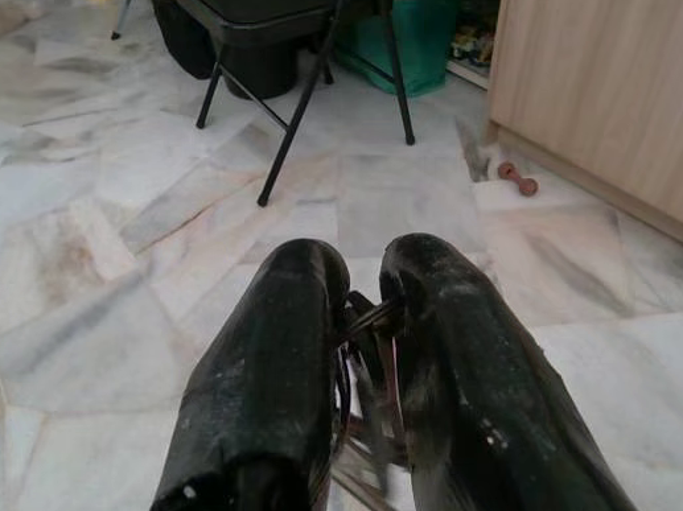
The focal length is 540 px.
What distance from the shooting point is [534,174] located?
1.21 meters

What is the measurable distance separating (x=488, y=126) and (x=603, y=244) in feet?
1.27

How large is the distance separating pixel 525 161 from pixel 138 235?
0.89 m

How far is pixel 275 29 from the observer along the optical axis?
3.169 ft

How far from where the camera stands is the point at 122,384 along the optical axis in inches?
34.86

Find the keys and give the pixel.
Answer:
(365, 394)

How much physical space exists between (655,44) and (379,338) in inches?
39.19

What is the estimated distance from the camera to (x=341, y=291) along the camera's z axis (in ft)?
0.28

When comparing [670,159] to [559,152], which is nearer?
[670,159]

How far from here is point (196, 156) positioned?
1.34 metres

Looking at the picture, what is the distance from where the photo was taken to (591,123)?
1024 millimetres

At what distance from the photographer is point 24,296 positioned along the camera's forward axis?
1.04 m

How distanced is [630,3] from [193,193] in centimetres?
93.3

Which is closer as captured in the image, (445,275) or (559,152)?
(445,275)

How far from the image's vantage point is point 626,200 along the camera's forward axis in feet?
3.45

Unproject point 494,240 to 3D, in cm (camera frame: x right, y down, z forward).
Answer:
(30.9, -2.9, 107.1)

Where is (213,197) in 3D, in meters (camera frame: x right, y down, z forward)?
(-0.295, -0.134, 1.217)

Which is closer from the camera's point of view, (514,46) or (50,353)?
(50,353)
